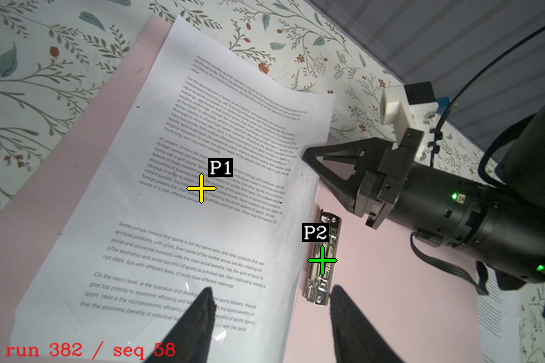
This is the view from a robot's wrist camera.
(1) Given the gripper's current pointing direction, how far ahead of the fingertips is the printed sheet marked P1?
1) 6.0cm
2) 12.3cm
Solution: 2
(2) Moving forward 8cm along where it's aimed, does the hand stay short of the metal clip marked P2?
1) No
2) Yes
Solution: 2
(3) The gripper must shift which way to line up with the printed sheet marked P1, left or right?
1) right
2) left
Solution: 2
